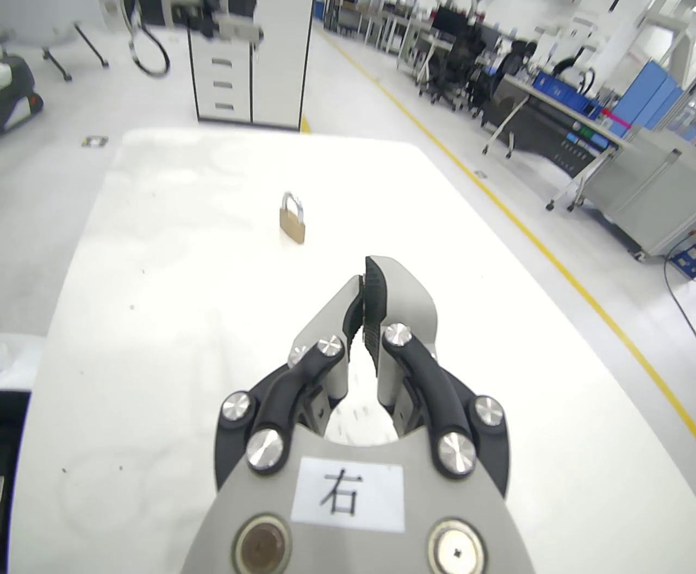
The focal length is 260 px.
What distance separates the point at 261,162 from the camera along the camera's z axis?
0.448 m

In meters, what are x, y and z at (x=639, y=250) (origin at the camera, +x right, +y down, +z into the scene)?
(2.496, -0.225, 2.216)

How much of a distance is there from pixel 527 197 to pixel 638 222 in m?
0.940

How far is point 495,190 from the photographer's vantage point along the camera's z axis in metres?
2.228

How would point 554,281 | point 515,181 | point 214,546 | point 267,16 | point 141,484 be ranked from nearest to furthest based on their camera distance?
point 214,546, point 141,484, point 267,16, point 554,281, point 515,181

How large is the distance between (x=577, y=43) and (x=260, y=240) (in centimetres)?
430.3

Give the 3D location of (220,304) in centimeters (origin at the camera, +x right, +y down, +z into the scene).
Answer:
(-14.1, 2.9, 26.0)

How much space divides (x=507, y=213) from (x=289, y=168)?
205.0cm

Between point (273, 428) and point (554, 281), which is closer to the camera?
point (273, 428)

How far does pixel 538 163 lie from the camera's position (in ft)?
9.679

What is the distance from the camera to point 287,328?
258mm

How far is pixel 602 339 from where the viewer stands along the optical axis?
1.368 m

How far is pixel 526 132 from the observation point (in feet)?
8.484

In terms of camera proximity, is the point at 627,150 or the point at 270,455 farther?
the point at 627,150

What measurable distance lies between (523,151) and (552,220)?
59.81 inches

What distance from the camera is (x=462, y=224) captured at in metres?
0.450

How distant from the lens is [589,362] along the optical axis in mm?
309

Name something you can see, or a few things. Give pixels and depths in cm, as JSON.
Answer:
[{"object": "white table", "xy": [162, 272], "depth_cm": 26.9}]
